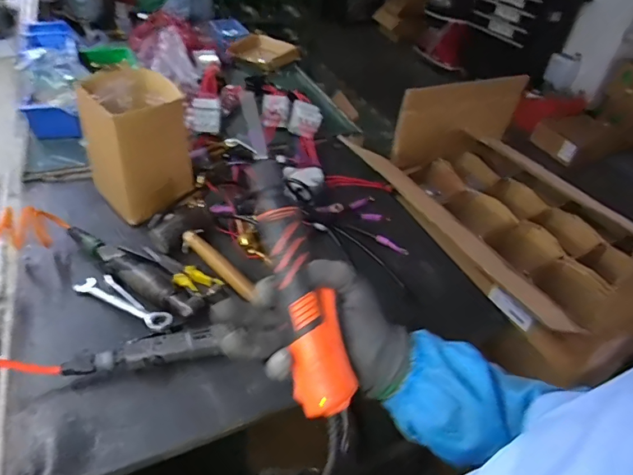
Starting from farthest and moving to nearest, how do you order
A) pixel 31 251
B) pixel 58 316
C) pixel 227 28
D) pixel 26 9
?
1. pixel 26 9
2. pixel 227 28
3. pixel 31 251
4. pixel 58 316

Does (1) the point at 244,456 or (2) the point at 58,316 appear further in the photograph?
(1) the point at 244,456

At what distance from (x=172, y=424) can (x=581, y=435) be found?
1.570ft

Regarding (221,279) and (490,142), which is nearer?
(221,279)

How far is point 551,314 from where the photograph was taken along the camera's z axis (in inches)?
28.03

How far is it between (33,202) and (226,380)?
1.837ft

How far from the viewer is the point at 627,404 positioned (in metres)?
0.23

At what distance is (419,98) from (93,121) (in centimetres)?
73.6

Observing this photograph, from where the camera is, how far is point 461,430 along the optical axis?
0.39 meters

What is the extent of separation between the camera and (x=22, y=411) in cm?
55.2

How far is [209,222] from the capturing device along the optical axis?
775 mm

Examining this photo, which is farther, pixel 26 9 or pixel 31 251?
pixel 26 9

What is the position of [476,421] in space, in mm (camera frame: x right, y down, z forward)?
(139, 159, 387)

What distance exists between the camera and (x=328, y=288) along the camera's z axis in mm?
393

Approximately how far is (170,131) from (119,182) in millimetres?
131

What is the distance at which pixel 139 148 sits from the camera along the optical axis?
0.74 meters

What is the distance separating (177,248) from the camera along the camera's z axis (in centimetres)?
75.1

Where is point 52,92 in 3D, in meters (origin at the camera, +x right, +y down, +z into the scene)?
(-0.556, -0.305, 0.939)

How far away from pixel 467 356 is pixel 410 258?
40.8 cm

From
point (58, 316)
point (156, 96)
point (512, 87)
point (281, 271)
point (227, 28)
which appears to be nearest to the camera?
point (281, 271)

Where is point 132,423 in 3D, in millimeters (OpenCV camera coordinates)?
(-227, 229, 550)

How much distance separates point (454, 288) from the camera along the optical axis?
0.85 meters

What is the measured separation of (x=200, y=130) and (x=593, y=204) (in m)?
0.90
